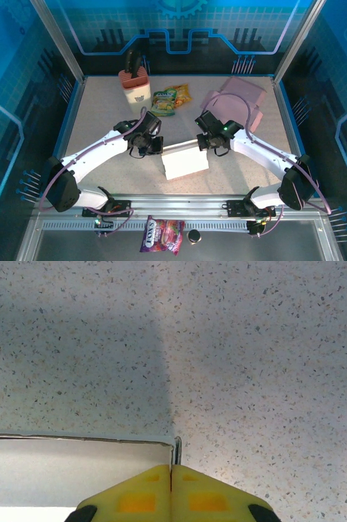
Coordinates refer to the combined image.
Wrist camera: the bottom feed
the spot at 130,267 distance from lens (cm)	20.7
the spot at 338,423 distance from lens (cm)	21.0
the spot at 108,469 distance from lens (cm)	21.7
